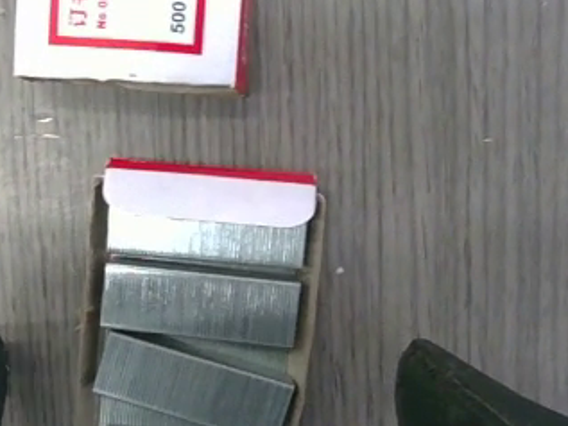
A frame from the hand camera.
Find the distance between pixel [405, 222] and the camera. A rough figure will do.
Approx. 0.15 m
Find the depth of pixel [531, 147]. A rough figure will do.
Approx. 0.16 m
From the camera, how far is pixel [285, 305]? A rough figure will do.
Approx. 0.14 m
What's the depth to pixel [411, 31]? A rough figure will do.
Approx. 0.15 m
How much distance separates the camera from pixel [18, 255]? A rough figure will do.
Approx. 0.15 m
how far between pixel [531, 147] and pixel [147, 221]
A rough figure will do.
Approx. 0.08 m
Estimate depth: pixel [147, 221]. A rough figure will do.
Approx. 0.14 m
